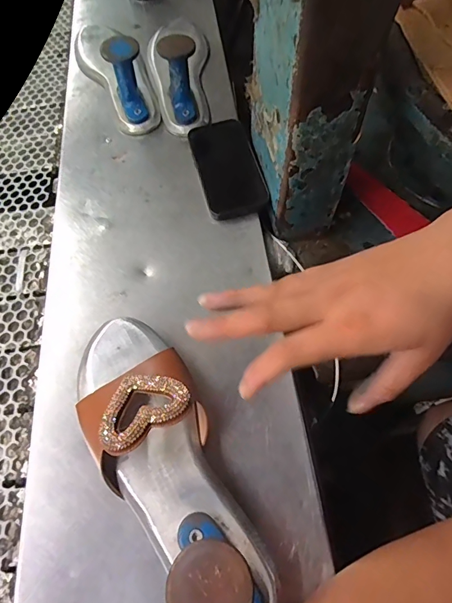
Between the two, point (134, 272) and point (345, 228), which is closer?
point (134, 272)

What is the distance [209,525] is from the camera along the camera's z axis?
286 mm

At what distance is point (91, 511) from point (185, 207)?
32.2cm

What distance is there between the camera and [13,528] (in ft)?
1.12

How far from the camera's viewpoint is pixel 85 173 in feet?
1.63

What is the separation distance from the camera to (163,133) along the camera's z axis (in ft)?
1.74

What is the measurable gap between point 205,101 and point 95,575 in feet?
1.81

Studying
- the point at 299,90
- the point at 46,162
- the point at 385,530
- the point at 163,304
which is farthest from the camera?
the point at 385,530

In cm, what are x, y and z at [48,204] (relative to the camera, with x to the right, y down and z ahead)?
(-22.4, -12.2, 50.0)

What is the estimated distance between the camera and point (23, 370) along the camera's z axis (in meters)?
0.40

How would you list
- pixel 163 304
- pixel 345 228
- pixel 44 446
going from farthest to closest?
pixel 345 228 > pixel 163 304 > pixel 44 446

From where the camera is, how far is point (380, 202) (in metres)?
0.50

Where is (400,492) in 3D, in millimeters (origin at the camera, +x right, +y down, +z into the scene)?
(374, 409, 849)

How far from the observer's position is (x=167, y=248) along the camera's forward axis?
44.0 cm

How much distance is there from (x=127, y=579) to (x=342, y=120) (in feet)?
1.32

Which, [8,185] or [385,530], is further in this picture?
[385,530]

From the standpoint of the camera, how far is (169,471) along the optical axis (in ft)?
1.02

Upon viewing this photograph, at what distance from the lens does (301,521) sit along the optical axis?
1.033 feet

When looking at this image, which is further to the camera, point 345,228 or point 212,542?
point 345,228

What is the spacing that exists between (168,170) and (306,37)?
0.26 m

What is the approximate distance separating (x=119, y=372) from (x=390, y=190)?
39.5 centimetres

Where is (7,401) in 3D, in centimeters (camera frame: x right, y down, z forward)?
(-21.4, 9.8, 38.9)

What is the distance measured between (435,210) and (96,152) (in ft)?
1.41
